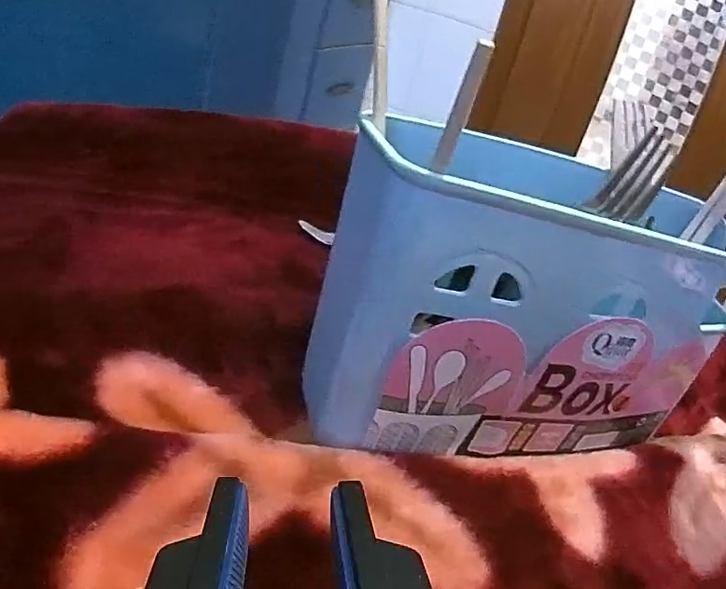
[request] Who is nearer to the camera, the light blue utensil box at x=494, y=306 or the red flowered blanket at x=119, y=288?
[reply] light blue utensil box
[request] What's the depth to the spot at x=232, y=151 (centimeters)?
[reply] 39.7
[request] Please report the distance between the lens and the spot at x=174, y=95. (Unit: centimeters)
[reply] 78.5
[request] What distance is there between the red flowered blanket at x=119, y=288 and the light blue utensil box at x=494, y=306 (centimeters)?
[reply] 16.6
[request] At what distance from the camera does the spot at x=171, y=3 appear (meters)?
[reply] 0.674
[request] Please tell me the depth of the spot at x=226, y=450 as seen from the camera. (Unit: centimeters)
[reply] 19.1
